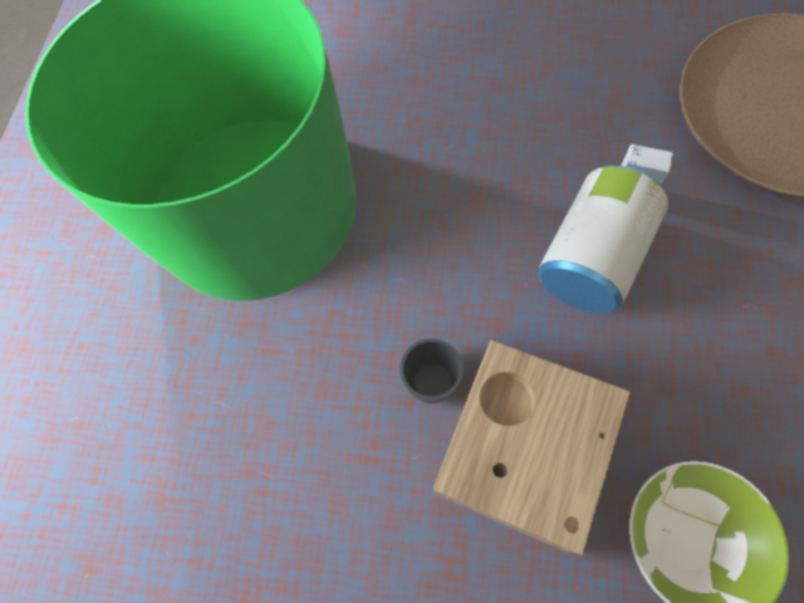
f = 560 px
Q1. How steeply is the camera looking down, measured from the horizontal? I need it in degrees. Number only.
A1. 68

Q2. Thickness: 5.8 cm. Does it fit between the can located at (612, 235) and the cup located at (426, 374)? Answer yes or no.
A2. Yes.

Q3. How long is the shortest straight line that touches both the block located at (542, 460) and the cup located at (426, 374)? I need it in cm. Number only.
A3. 1.2

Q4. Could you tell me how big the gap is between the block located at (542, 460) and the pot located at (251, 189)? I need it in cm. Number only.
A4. 17.4

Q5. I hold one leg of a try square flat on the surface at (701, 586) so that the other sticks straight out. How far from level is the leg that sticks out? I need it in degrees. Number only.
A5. 41

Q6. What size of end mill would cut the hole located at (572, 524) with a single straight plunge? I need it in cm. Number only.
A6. 1.1

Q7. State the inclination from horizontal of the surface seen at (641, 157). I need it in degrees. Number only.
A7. 1

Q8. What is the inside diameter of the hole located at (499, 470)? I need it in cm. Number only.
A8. 1.1

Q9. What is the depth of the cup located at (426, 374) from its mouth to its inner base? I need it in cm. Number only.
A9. 4.4

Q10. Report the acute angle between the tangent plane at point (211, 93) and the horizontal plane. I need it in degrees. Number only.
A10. 87

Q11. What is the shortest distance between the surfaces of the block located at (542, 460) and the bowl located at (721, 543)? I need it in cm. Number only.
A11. 2.9

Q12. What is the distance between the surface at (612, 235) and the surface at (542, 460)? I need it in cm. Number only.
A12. 18.7

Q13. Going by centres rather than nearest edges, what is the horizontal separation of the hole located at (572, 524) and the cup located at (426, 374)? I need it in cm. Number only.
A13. 14.9

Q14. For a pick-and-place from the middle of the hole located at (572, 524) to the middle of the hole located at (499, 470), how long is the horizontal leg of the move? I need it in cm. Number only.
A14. 5.8

